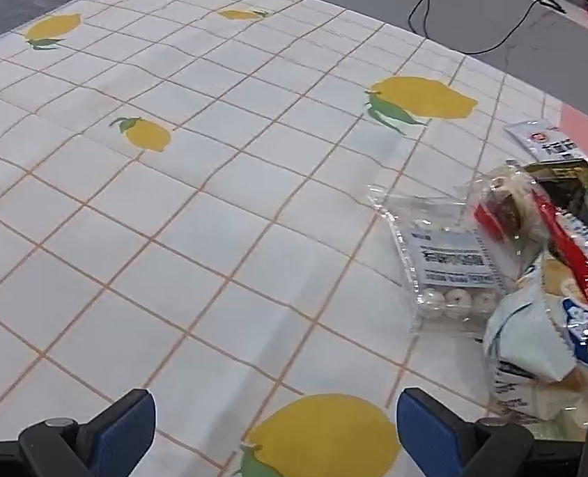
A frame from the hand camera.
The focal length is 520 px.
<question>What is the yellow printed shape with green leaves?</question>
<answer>A lemon</answer>
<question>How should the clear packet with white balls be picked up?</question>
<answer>Pinch it gently by an edge so the plastic doesn't tear and the contents aren't crushed.</answer>
<question>Work out how far point [203, 184] is from the camera's viewpoint. A rough figure will do. Reply in plain English.</question>
<answer>Depth: 31 centimeters.</answer>
<question>What distance is the checked tablecloth located at [77, 200] from the camera at? A rough figure will do. Reply in plain English.</question>
<answer>Approximately 29 centimeters.</answer>
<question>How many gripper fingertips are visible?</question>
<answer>There are two gripper fingertips visible.</answer>
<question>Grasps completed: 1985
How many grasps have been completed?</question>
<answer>1985 grasps have been completed.</answer>
